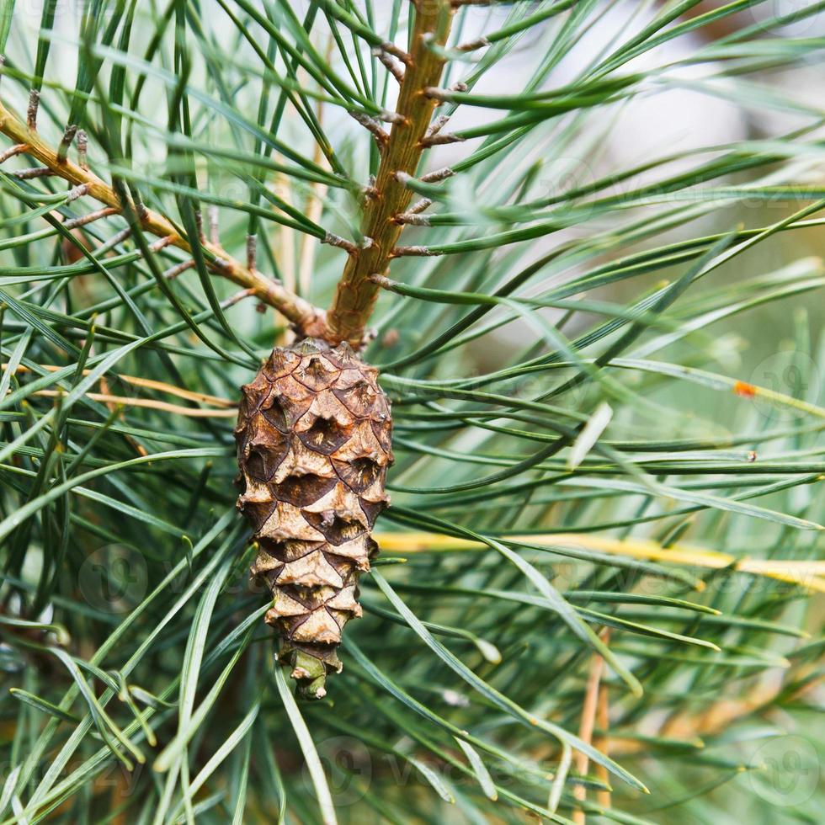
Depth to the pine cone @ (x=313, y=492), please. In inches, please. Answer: ~6 inches
